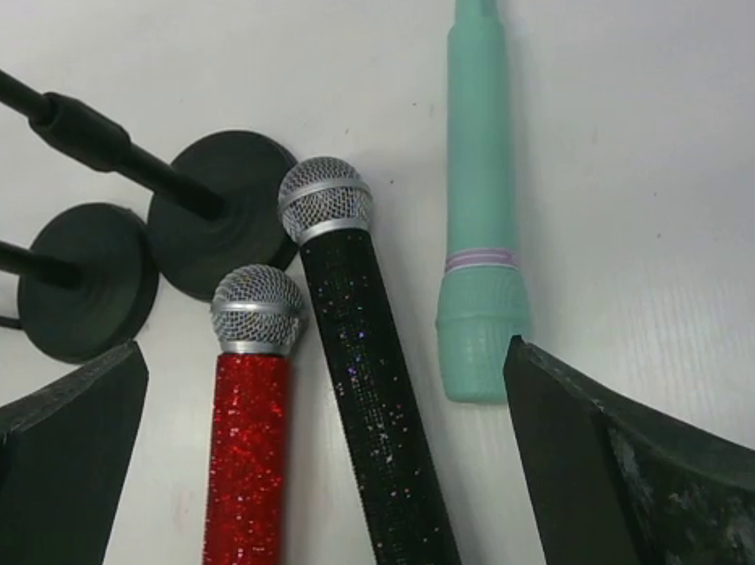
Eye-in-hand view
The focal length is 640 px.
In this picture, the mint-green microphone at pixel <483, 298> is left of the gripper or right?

That's right.

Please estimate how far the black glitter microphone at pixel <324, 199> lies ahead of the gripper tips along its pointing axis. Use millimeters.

About 159mm, forward only.

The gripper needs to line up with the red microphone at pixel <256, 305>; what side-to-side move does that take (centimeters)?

Just about 4.0cm left.

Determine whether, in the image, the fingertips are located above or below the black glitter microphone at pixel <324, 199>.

The fingertips appear below the black glitter microphone at pixel <324, 199> in the image.

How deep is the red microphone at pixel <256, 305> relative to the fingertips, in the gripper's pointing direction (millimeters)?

Looks like 118mm.

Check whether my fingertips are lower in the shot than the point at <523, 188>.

Yes.

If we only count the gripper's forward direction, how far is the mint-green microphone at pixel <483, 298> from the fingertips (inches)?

Something like 3.8in.

